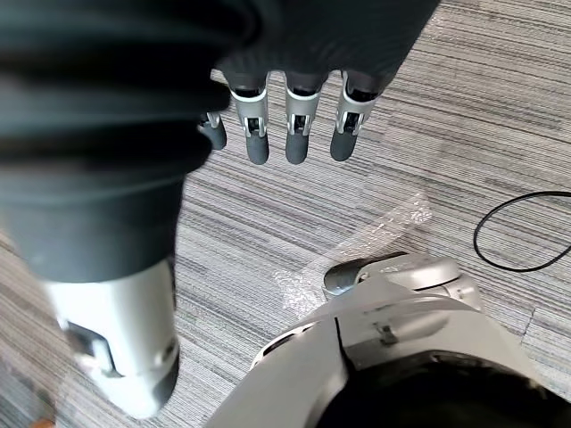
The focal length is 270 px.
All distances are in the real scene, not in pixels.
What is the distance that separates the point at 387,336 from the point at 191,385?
63.2 cm

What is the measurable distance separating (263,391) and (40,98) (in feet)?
0.338

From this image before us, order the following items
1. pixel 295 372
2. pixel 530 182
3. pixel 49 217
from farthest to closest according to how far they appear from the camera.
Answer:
pixel 530 182
pixel 295 372
pixel 49 217

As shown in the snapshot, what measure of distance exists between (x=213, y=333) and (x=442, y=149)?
0.600 m

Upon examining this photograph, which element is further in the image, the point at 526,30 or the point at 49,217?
the point at 526,30

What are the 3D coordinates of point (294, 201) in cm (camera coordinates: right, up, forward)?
(3.6, 4.8, 57.2)

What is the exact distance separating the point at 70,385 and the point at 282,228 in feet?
2.327

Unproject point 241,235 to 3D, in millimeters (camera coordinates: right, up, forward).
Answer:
(-81, -26, 597)

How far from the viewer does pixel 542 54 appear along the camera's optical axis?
464 mm

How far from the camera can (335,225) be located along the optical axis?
1.793 ft

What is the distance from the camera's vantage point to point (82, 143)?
4.4cm

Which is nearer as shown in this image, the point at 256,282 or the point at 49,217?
the point at 49,217

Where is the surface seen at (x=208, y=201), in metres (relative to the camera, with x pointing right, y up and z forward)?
(-0.162, 0.054, 0.624)

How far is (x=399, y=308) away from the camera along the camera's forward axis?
5.58 inches

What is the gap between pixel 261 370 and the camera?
11.4 centimetres

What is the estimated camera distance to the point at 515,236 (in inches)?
18.36

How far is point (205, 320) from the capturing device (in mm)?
607

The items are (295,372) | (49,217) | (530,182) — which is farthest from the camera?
(530,182)

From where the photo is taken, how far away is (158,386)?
78mm

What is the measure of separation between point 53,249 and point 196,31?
0.156 feet

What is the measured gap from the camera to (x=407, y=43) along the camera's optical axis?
0.073m

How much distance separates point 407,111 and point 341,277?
344mm
